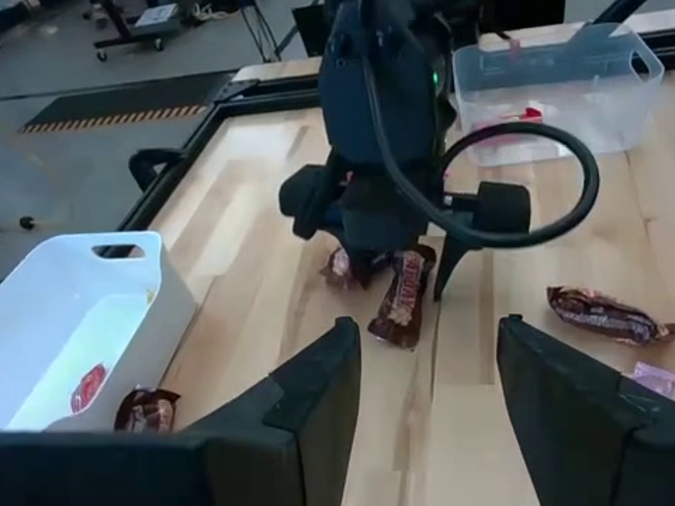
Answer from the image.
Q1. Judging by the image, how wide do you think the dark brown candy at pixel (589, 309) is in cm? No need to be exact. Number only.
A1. 3

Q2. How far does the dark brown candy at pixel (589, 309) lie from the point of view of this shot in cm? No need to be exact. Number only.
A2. 33

